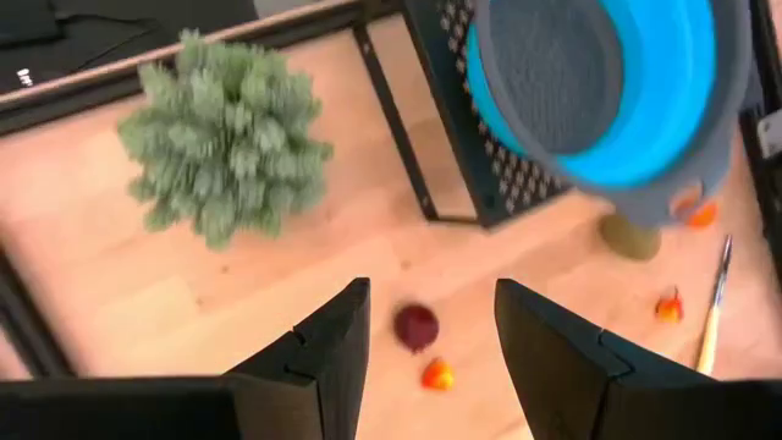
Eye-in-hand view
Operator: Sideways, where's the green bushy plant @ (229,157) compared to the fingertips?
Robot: left: 11.6 centimeters
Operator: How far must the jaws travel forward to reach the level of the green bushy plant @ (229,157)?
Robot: ~15.3 centimeters
